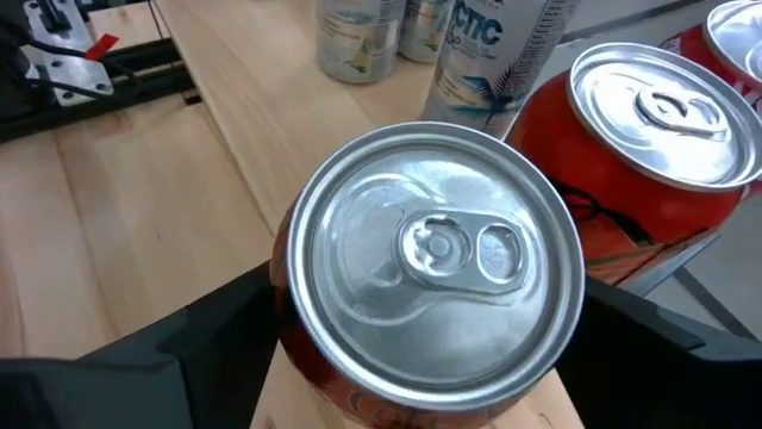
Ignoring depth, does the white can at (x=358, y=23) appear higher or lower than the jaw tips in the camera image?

The white can at (x=358, y=23) is higher in the camera image.

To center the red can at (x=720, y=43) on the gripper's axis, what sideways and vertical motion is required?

Aligning the claw with the red can at (x=720, y=43) in gripper coordinates takes 102 millimeters to the right and 63 millimeters up.

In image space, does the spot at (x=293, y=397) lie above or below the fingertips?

The spot at (x=293, y=397) appears below the fingertips in the photo.

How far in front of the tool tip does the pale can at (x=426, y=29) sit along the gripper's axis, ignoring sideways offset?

198 millimeters or so.

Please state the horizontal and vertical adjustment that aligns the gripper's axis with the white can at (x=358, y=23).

In the tool frame, pointing the fingers straight at the white can at (x=358, y=23) calls for a shift of 23 millimeters to the left and 79 millimeters up.

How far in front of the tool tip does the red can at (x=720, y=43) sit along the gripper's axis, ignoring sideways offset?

42 millimeters or so.

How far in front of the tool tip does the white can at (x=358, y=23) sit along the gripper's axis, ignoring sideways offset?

159 millimeters or so.

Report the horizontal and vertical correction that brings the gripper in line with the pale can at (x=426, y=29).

Roughly 22 millimeters to the right and 79 millimeters up.

